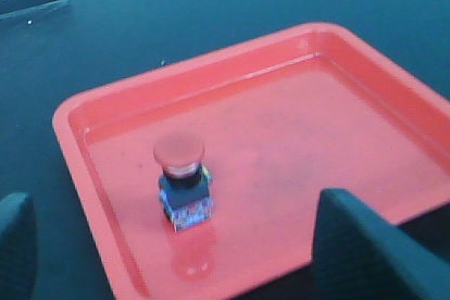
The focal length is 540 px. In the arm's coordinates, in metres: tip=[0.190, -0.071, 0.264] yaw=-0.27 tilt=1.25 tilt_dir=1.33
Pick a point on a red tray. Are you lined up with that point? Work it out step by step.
Red tray: at (300, 110)
Spot straight below the gripper: below the image
Error right in the image ≈ 0.106 m
Error up in the image ≈ 0.324 m
Image right, in the arm's axes = (cos(yaw), sin(yaw)) = (cos(-0.27), sin(-0.27)) = (0.964, -0.267)
Image up, in the arm's axes = (-sin(yaw), cos(yaw)) = (0.267, 0.964)
Move = error right × image right + error up × image up = 0.106 × (0.964, -0.267) + 0.324 × (0.267, 0.964) = (0.189, 0.284) m
New position = tip + move = (0.190, -0.071) + (0.189, 0.284) = (0.379, 0.213) m
Distance to move = √(0.189² + 0.284²) = 0.341 m
Lined up (within 0.02 m)? 0.341 ≥ 0.02, so no
